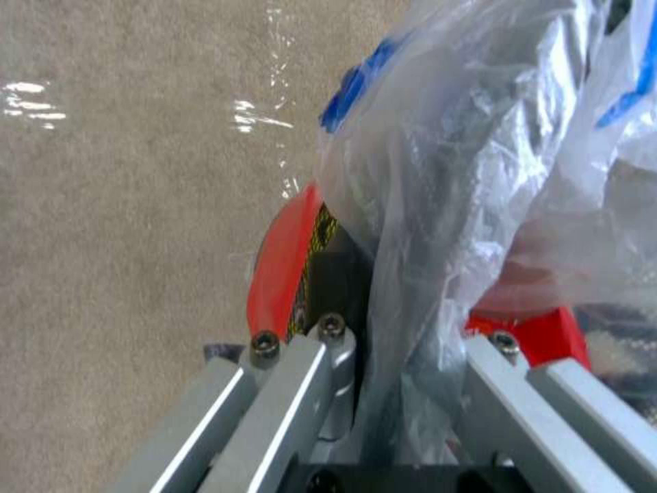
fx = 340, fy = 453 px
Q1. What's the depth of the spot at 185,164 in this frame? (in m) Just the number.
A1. 0.409

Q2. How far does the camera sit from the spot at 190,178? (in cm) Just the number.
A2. 41.0

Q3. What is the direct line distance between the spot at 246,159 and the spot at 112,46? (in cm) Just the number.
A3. 17.6

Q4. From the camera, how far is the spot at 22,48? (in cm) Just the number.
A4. 34.8

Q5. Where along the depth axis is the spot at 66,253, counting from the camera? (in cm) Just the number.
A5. 34.5

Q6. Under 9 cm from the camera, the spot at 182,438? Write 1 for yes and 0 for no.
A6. 1

